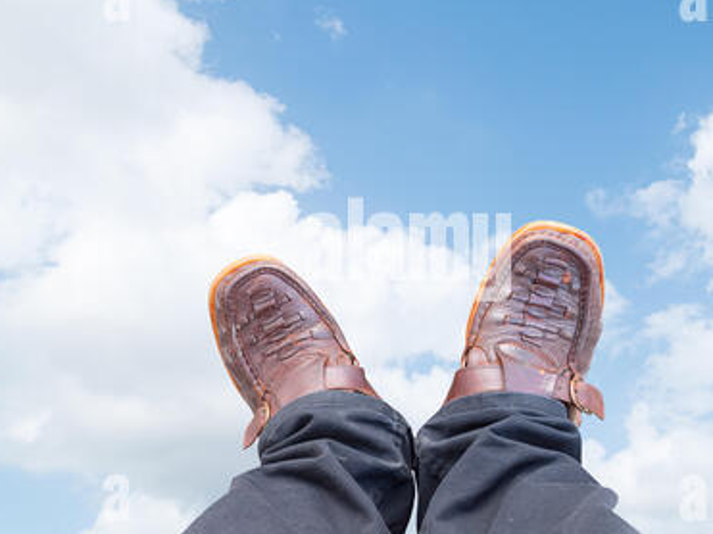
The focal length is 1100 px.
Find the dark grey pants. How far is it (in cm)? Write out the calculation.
Position in the image: (448, 465)
Edge pixels: (233, 481), (606, 488)
Apparent span = √((606 - 233)² + (488 - 481)²) = 373 px
Real span ≈ 27.2 cm
Distance = focal length · real span / apparent span = 1100 · 27.2 / 373 = 80.2 cm
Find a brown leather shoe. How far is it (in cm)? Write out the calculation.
Position in the image: (537, 319)
Edge pixels: (519, 390), (560, 223)
Apparent span = √((560 - 519)² + (390 - 223)²) = 172 px
Real span ≈ 16.6 cm
Distance = focal length · real span / apparent span = 1100 · 16.6 / 172 = 106.2 cm
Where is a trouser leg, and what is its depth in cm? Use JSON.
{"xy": [321, 477], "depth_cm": 78.7}
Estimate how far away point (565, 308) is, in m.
1.070
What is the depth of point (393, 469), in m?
0.848
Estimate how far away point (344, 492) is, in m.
0.775
